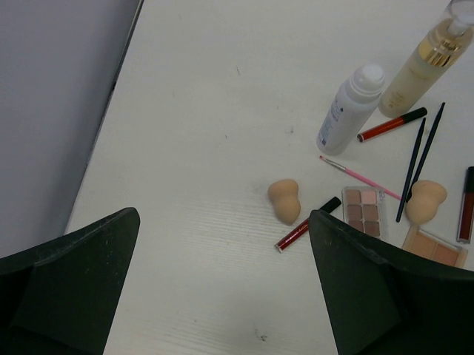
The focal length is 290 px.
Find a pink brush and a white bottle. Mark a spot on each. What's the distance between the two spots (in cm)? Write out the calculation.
Pink brush: pixel (335, 164), depth: about 39.8 cm
White bottle: pixel (358, 96), depth: about 27.9 cm
Offset across the image: about 6.2 cm
Depth offset = 39.8 - 27.9 = 11.9 cm
Distance = sqrt(offset across the image^2 + depth offset^2) = sqrt(6.2^2 + 11.9^2) = 13.4 cm
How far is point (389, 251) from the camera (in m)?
0.089
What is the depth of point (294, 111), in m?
0.429
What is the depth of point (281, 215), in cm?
36.6
